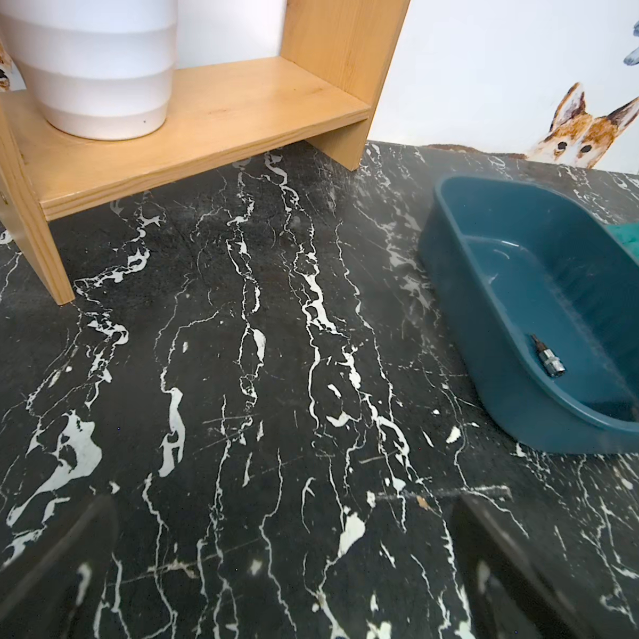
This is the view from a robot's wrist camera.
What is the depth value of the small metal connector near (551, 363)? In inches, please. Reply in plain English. 11.4 inches, roughly.
